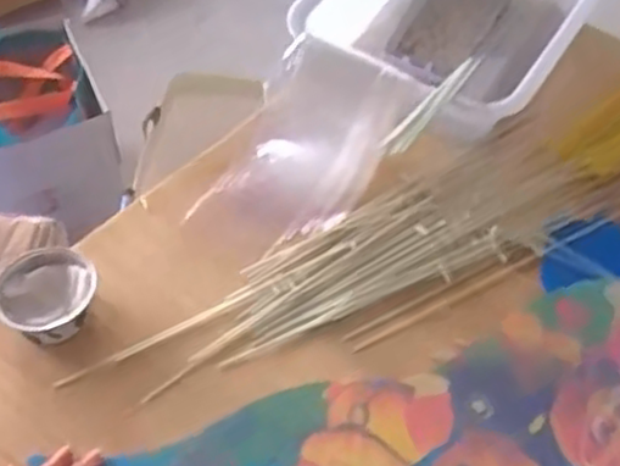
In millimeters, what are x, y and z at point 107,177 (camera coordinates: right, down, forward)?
(-317, -87, 1360)

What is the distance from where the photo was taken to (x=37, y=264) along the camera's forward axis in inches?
28.99

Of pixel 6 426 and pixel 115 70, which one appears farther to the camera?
pixel 115 70

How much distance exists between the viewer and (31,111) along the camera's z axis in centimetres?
134.0

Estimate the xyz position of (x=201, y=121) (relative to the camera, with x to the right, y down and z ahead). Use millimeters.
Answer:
(-166, -171, 1337)

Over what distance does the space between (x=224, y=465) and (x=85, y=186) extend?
0.790 meters

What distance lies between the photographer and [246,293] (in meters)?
0.755

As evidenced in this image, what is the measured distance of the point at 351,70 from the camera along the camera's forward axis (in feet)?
2.728

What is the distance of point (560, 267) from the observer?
0.786m

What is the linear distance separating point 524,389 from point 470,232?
0.159m

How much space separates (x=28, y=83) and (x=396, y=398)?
90.6cm

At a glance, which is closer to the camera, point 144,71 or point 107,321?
point 107,321

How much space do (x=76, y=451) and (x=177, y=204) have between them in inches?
10.07

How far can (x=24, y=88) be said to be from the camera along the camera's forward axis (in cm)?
135.8

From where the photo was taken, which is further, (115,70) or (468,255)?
(115,70)

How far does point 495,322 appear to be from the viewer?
29.43 inches

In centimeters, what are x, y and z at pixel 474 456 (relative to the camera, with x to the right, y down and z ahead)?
(12.6, 17.2, 67.6)

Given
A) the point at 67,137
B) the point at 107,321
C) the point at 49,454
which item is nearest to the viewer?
the point at 49,454

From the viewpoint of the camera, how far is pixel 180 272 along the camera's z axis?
0.765m

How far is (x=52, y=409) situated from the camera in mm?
683

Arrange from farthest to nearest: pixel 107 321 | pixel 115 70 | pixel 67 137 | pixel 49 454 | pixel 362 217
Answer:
pixel 115 70
pixel 67 137
pixel 362 217
pixel 107 321
pixel 49 454

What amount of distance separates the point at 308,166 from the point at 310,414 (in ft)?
0.846

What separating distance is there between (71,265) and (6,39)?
0.798m
